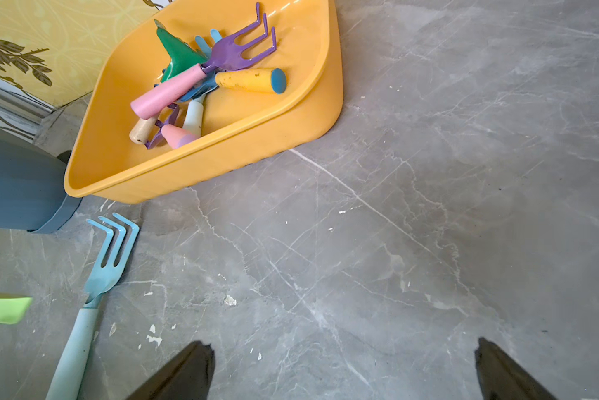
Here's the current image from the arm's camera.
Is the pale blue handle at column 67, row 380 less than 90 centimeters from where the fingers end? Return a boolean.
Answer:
True
